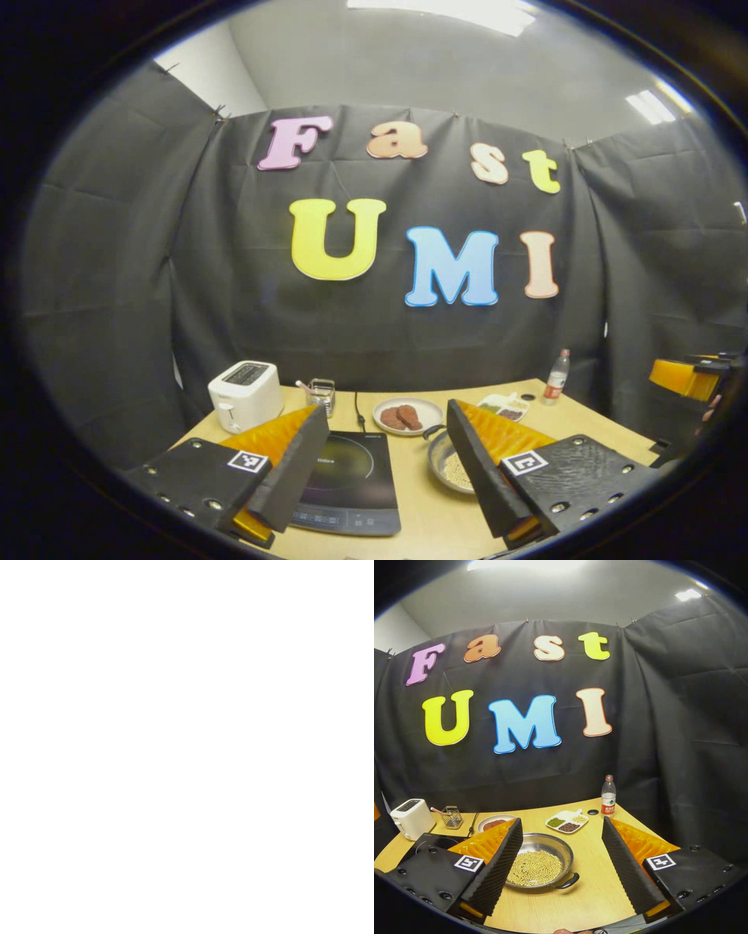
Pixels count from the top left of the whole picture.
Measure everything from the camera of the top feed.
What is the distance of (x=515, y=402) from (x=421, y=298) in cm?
57.2

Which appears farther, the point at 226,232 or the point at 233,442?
the point at 226,232

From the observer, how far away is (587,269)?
94.0cm

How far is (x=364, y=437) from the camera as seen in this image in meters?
0.506

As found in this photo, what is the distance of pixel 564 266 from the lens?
93.7cm

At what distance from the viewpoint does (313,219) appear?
907mm

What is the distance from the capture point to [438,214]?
0.927 metres

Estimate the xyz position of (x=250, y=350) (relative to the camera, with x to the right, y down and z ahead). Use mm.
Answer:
(-503, 322, 887)

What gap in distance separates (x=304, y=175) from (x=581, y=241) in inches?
53.95

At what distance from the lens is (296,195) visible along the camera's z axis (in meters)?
0.911

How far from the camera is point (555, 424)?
493 mm

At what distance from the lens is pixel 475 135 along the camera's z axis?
94.4 cm

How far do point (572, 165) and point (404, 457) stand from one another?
68.69 inches

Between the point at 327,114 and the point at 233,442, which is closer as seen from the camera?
the point at 233,442

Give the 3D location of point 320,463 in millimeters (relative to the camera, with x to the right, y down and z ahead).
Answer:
(-124, 435, 379)

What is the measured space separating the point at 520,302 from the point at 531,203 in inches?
20.82
